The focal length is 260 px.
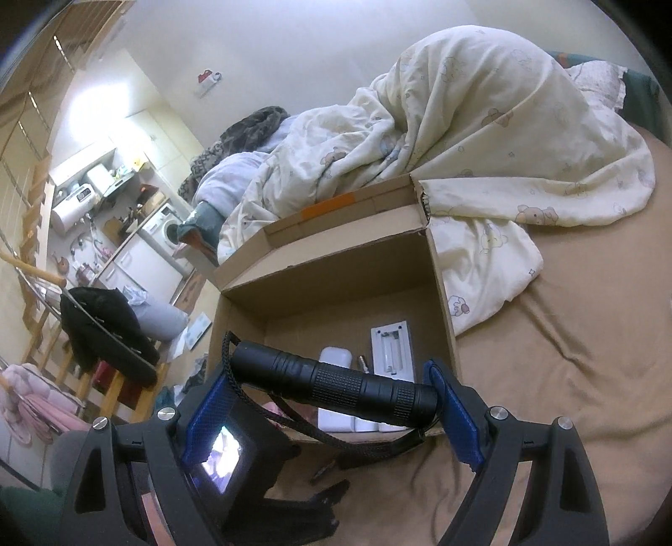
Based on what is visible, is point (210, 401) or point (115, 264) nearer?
point (210, 401)

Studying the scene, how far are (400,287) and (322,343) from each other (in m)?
0.13

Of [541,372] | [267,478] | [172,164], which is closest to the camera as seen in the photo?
[267,478]

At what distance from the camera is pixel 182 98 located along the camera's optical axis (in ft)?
4.01

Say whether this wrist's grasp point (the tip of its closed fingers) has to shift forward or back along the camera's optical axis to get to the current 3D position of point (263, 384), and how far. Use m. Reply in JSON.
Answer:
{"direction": "back", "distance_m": 0.027}

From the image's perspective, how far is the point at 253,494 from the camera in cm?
12.0

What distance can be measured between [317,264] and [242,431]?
0.20 m

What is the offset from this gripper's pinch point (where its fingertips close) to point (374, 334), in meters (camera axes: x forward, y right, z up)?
(0.173, 0.048, -0.014)

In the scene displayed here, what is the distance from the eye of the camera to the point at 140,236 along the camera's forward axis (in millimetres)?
2210

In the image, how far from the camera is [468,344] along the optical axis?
26.4 cm

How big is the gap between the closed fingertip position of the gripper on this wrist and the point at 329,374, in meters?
0.03

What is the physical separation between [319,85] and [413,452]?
1.76 meters

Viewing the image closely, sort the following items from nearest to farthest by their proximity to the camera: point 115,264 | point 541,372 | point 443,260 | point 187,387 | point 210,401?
point 210,401 < point 541,372 < point 443,260 < point 187,387 < point 115,264

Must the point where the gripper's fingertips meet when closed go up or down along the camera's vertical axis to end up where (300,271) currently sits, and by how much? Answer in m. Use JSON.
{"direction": "up", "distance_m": 0.060}

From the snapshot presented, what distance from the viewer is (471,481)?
0.546 ft

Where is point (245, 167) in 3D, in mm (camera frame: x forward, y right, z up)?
(657, -257, 357)

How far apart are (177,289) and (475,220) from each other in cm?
294.1

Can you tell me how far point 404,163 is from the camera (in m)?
0.42

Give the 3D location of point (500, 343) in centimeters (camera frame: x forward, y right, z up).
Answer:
(24.3, 18.7, -5.8)

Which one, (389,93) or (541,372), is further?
(389,93)

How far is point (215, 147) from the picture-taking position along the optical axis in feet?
3.35

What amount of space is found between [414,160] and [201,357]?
60.50 inches

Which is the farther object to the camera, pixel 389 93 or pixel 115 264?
pixel 115 264

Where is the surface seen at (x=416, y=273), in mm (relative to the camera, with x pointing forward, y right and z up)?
(300, 99, 21)

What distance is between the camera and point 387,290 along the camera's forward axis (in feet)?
1.09

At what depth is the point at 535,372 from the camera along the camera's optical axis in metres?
0.20
